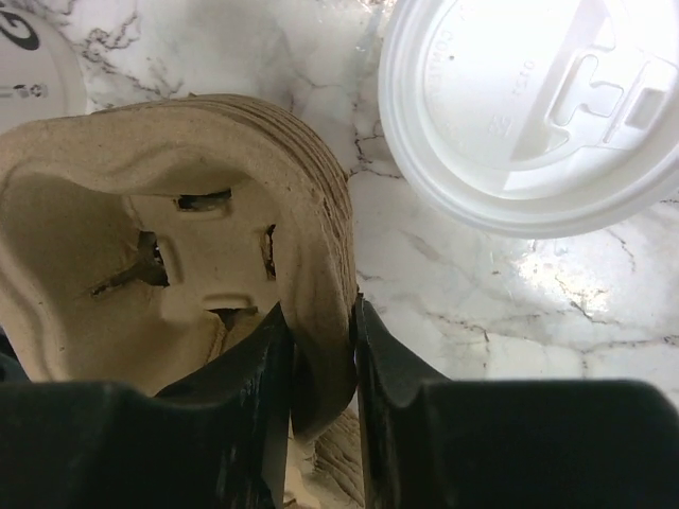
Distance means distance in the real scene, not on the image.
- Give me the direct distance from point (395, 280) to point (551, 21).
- Approx. 11.1 cm
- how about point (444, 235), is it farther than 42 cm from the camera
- No
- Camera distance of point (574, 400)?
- Approx. 3.3 cm
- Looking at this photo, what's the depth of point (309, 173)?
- Approx. 10.4 cm
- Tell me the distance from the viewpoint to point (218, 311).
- Approx. 16.3 cm
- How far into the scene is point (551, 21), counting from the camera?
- Approx. 12.0 cm
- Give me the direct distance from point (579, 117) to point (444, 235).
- Approx. 6.6 cm
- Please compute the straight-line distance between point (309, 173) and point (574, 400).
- Approx. 8.3 cm
